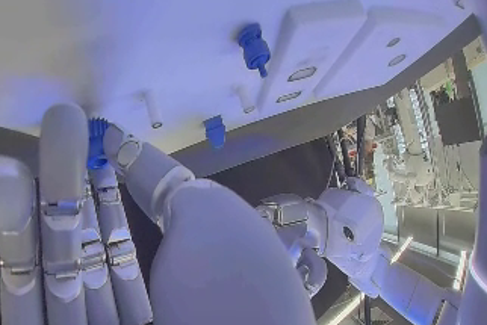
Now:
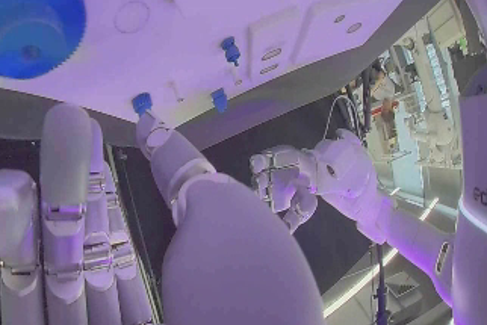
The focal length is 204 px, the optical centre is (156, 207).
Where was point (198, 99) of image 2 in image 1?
[186, 126]
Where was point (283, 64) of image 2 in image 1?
[306, 93]
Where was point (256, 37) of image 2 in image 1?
[296, 36]
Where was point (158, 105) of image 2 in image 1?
[125, 129]
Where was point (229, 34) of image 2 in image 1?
[255, 18]
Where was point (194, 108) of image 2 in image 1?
[179, 138]
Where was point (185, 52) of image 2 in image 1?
[174, 34]
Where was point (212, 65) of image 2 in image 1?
[215, 75]
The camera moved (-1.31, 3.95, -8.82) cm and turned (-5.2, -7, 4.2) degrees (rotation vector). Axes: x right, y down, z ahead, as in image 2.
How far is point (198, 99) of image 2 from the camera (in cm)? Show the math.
In image 1: (186, 126)
Lens distortion: too large to triangulate
Depth ≈ 27.9 cm
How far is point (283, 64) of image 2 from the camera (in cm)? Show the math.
In image 1: (306, 93)
Lens distortion: too large to triangulate
Depth ≈ 21.6 cm
